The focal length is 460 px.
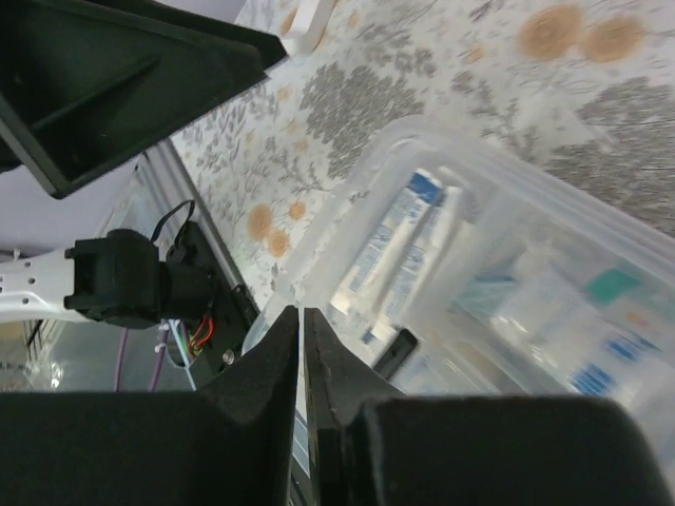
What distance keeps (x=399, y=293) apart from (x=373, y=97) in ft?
0.80

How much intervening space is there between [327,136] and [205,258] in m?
0.20

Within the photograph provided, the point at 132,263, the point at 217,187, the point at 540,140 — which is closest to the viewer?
the point at 540,140

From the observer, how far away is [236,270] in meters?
0.50

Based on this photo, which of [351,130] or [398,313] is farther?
[351,130]

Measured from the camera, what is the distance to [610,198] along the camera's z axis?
285mm

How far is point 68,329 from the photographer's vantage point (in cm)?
76.2

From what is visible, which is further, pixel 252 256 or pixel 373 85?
pixel 252 256

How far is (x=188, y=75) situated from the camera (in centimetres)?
15.4

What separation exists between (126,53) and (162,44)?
0.01 m

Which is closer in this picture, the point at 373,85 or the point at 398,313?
the point at 398,313

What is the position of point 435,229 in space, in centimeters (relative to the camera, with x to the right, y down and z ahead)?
(4.7, -1.1, 22.6)

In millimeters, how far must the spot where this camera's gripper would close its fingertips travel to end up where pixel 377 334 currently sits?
90

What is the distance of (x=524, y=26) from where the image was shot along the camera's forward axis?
336 mm

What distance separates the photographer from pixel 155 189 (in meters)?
0.65

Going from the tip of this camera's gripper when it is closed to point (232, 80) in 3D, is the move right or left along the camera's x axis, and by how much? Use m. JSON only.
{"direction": "left", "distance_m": 0.025}

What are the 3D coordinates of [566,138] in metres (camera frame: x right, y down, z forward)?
(0.148, -0.074, 0.306)

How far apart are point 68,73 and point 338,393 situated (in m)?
0.14

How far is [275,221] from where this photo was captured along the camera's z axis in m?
0.47

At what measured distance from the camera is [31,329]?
779 mm

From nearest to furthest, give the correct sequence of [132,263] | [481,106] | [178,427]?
1. [178,427]
2. [481,106]
3. [132,263]

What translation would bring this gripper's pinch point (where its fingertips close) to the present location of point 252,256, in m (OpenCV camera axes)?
(-0.080, -0.016, 0.337)

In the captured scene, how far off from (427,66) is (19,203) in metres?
0.61

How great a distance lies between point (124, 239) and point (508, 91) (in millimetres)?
348

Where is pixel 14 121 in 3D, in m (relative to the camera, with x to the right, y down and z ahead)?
(-0.106, -0.043, 0.141)

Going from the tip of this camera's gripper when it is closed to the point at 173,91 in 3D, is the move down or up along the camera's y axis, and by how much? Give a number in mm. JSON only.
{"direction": "up", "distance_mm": 77}

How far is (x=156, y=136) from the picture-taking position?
159 millimetres
